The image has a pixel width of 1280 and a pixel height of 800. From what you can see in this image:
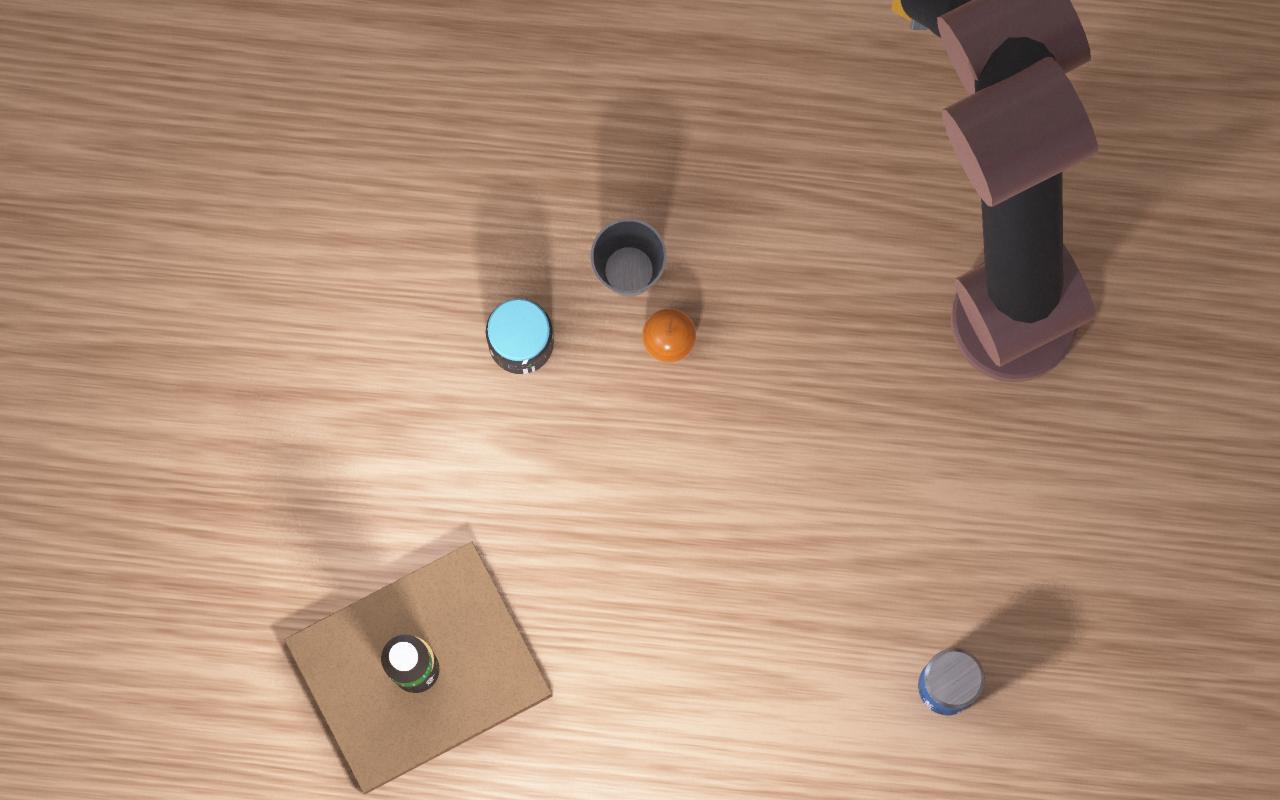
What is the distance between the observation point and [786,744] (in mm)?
4962

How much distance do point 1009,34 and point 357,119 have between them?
0.940 m

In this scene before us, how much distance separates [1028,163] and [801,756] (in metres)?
0.896

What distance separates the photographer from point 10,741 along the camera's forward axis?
16.287 feet

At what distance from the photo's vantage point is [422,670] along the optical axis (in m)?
4.728

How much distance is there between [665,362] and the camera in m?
4.995

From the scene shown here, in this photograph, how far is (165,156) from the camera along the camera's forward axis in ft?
16.579

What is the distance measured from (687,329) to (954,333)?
30.1 cm

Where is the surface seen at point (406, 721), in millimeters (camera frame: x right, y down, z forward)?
(-259, 356, 4934)

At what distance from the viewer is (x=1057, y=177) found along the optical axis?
4.460 metres

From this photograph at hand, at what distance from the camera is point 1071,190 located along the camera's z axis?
5.045 metres

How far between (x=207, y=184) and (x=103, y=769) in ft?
2.201

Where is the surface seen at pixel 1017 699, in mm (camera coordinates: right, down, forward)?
(421, 334, 4968)

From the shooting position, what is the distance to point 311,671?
4.942 m
